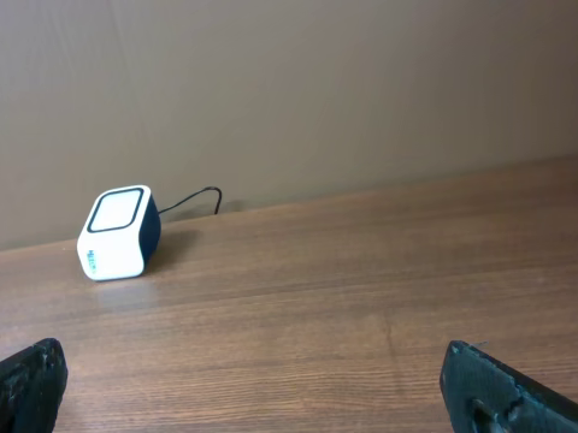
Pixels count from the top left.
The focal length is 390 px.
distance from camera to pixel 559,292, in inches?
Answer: 14.4 in
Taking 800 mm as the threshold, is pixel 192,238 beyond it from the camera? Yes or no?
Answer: no
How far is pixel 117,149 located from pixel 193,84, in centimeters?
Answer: 16.2 cm
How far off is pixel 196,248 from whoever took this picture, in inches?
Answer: 21.6 in
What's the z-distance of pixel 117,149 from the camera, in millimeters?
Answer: 594 mm
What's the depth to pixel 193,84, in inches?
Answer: 21.8 in
